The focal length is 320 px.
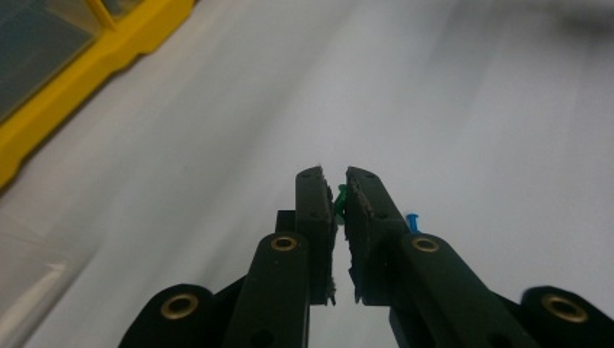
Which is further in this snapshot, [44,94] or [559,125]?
[559,125]

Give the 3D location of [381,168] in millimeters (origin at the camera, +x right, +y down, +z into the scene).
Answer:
(47, -3, 200)

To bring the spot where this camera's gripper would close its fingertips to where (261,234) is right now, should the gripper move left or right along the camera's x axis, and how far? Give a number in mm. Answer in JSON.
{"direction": "left", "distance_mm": 36}

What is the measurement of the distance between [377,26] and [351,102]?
8.0 cm

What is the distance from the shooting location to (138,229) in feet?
0.59

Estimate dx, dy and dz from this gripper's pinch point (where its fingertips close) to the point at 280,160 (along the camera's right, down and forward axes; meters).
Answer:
(-0.027, -0.016, 0.087)

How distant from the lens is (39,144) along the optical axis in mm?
201

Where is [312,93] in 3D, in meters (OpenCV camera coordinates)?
(0.003, -0.057, 0.224)

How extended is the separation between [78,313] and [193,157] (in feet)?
0.34

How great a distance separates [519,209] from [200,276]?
19.1 centimetres

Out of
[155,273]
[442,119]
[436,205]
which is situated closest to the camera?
[155,273]

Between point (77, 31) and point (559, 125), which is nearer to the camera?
point (77, 31)

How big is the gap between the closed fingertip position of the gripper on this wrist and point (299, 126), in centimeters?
10.7

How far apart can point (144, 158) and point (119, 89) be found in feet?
0.20

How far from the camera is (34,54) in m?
0.18

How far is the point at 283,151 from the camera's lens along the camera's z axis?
204 mm

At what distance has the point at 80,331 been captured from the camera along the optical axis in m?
0.16

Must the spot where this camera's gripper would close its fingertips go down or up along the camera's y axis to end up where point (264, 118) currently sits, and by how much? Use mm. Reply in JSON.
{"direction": "up", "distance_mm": 46}

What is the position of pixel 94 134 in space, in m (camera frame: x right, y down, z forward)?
(-0.140, -0.026, 0.205)

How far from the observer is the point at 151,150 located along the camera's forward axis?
0.662 ft

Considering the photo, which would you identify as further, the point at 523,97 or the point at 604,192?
the point at 523,97

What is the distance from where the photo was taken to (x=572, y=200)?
193mm

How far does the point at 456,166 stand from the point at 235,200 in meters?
0.14

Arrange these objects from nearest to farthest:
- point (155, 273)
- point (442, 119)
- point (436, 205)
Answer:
point (155, 273)
point (436, 205)
point (442, 119)

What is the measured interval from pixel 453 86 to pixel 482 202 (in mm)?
90

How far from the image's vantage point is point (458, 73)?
0.23 meters

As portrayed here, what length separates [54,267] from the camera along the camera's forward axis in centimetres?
17.0
